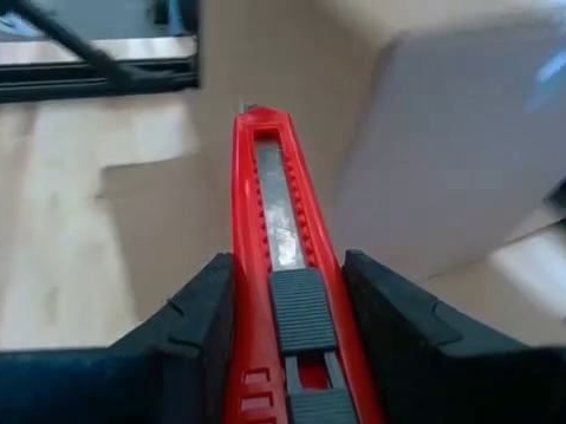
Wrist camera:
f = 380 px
Depth of the spot at pixel (128,267) from the viewer?
=> 36.8 cm
distance from camera to the red plastic utility knife located at (281,255)?
=> 9.8 cm
how much behind the spot at pixel (437,246) is the spot at pixel (97,178)
=> 7.1 cm
The spot at pixel (437,246) and the red plastic utility knife located at (281,255): distance?
=> 30.7 cm
Let me know whether the spot at pixel (209,216) is farther from the camera than 20 cm.
=> yes
Estimate, in the real 3D scene, the distance from the spot at pixel (89,56) to the spot at pixel (128,267).
=> 31.4 cm
For this photo, is the spot at pixel (69,287) or the spot at pixel (65,154) closer to the camera?
=> the spot at pixel (69,287)
